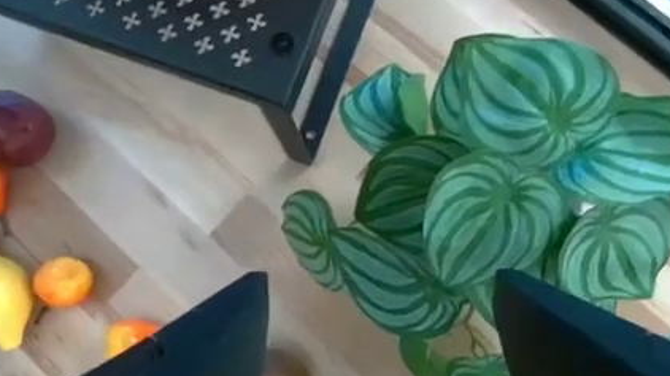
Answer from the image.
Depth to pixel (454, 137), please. 0.210 m
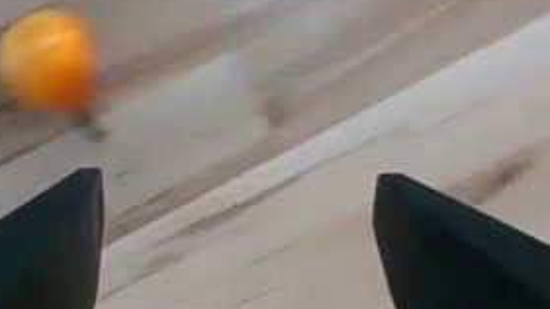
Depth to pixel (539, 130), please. 0.270 m
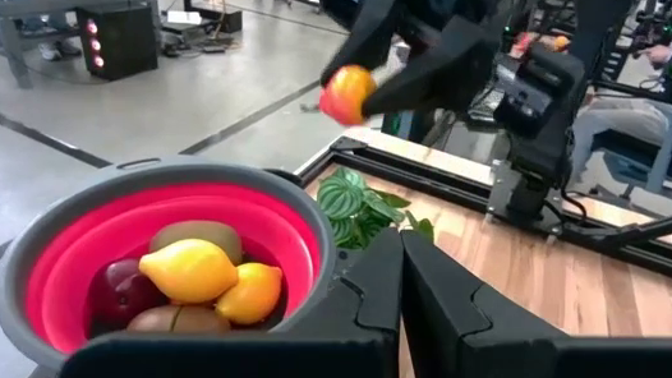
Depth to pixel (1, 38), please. 2.749 m
